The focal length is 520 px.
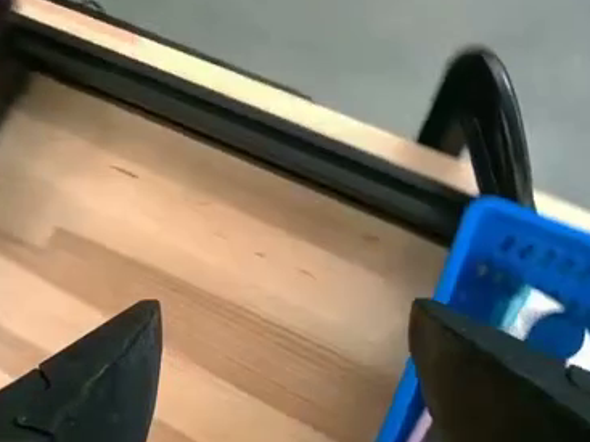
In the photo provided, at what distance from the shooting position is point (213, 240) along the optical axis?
0.244 meters

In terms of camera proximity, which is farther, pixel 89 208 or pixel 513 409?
pixel 89 208

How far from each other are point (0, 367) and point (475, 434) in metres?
0.216

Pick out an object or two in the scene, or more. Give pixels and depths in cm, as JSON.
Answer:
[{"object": "blue bin", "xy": [573, 302], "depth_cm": 21.2}]

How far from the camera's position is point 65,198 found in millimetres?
252

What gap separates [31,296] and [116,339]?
0.182 meters

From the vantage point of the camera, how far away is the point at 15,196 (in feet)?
0.828

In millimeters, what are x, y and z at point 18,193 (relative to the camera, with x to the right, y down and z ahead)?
(-142, -14, 253)

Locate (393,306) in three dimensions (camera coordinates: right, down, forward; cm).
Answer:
(4.2, 3.8, 23.3)

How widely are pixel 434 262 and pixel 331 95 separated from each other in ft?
3.580

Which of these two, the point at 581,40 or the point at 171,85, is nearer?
the point at 171,85

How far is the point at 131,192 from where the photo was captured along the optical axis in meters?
0.253

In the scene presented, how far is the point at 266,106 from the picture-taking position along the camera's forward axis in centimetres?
25.2

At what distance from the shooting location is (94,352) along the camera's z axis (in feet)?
0.250

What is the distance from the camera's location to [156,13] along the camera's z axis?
1377 millimetres

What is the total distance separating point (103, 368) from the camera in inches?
2.79

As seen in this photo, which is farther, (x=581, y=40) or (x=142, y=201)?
(x=581, y=40)

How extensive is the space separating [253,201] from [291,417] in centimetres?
9.9
